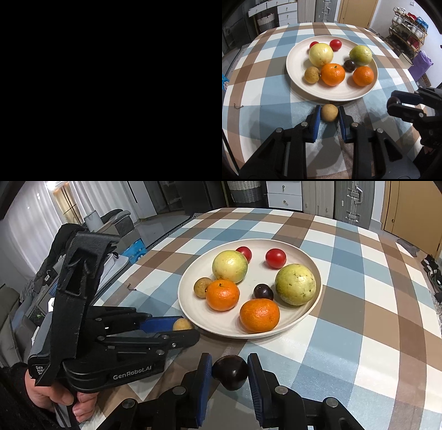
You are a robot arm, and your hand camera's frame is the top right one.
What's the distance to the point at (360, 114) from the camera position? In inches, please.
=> Roughly 5.3 inches.
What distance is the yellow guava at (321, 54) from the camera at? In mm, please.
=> I'd say 135 millimeters.
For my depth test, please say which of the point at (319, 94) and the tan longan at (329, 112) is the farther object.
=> The point at (319, 94), it's more distant.
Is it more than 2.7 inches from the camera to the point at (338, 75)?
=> yes
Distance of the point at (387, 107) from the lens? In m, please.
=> About 0.096 meters from the camera.
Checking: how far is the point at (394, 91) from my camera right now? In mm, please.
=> It's about 103 millimeters away.
